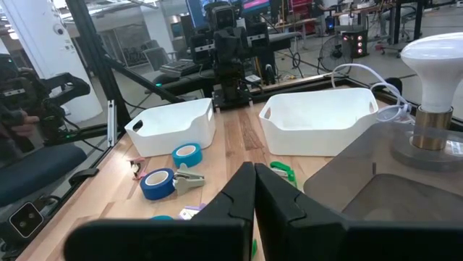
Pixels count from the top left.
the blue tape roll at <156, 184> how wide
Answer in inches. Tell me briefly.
Around 2.1 inches across.
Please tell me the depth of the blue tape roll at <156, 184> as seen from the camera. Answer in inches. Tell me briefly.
Approximately 15.9 inches.
